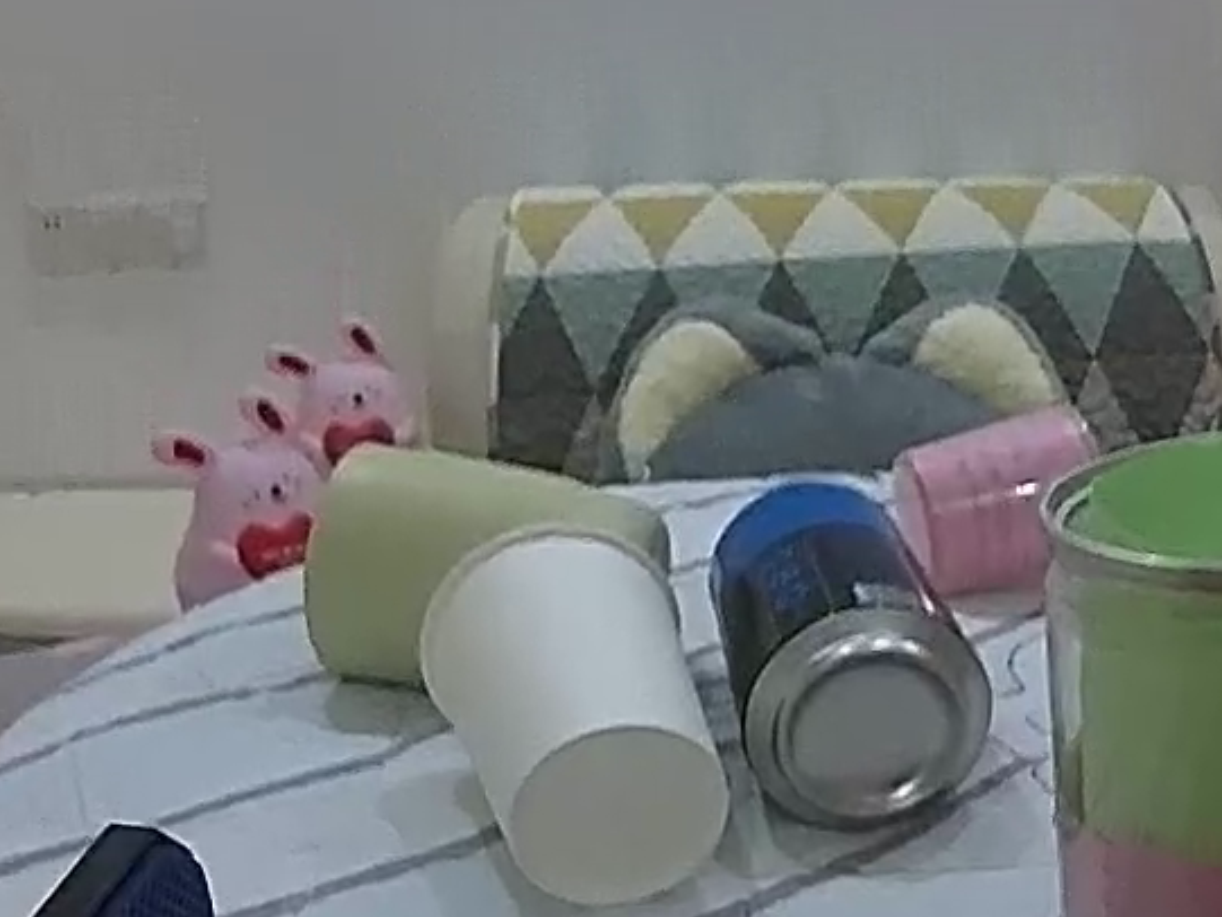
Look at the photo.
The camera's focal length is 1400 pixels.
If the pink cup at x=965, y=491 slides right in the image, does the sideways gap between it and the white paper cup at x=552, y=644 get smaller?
no

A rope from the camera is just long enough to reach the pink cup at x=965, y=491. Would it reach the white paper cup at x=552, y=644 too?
yes

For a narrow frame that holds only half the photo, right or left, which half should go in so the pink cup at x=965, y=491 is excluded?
left

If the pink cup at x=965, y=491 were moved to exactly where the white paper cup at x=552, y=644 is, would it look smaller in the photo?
no

